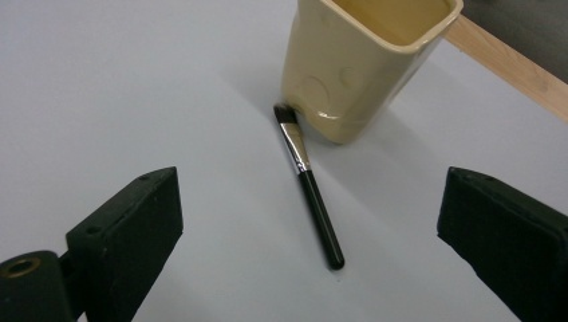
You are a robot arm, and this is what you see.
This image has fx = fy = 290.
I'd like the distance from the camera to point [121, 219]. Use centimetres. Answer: 6.5
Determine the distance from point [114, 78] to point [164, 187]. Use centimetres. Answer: 21.1
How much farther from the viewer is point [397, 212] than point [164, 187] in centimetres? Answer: 14.3
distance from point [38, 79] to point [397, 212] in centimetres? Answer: 30.6
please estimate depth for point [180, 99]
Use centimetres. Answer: 24.4
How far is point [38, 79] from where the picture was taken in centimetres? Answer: 23.4
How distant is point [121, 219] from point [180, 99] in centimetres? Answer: 19.6
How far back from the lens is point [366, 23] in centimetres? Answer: 22.7
